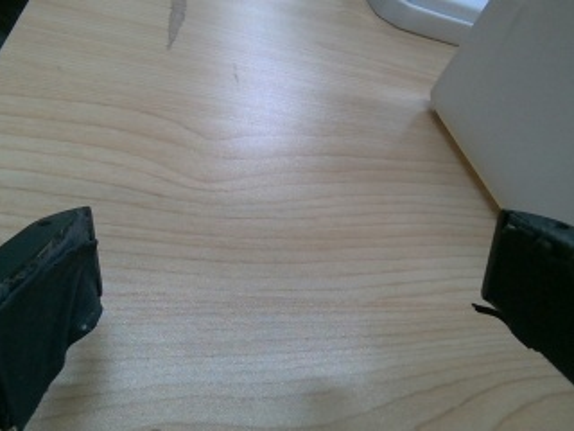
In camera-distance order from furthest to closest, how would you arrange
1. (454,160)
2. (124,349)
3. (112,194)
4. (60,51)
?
(454,160) > (60,51) > (112,194) > (124,349)

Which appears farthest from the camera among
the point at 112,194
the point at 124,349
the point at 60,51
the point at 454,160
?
the point at 454,160

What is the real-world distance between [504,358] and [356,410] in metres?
0.07

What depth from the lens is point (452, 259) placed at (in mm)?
190

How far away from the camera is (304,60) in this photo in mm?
265

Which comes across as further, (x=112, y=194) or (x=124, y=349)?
(x=112, y=194)

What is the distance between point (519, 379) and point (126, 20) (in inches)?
10.51

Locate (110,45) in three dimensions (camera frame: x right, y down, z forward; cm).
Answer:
(-9.7, -9.3, 20.4)

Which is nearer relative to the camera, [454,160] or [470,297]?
[470,297]

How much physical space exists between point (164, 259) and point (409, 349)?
97 millimetres

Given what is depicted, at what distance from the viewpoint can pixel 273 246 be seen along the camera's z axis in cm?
15.7

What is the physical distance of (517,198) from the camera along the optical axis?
21.3 cm

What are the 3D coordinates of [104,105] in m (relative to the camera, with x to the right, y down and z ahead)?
(-0.085, -0.051, 0.174)

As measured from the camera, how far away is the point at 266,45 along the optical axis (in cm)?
26.0

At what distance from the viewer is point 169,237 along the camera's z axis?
0.467 ft

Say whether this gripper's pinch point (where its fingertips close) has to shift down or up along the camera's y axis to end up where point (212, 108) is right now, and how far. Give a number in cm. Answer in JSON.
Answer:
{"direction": "up", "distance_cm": 6.3}

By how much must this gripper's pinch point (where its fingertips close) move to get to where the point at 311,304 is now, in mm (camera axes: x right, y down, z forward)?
(10, 26, 33)

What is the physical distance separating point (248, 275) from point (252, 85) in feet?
0.41

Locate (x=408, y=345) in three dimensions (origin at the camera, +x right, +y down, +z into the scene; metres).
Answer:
(0.045, 0.049, 0.151)

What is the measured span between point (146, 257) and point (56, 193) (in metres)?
0.04

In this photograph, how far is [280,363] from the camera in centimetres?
12.8

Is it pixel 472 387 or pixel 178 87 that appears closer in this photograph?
pixel 472 387

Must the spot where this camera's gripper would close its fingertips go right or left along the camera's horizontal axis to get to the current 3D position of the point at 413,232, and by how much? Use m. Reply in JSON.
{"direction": "right", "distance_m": 0.061}

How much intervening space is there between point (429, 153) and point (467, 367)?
13.1 centimetres

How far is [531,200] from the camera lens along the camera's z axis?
206 mm

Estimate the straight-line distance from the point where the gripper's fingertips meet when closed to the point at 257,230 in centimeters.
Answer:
4.7

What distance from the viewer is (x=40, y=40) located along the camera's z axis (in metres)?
0.19
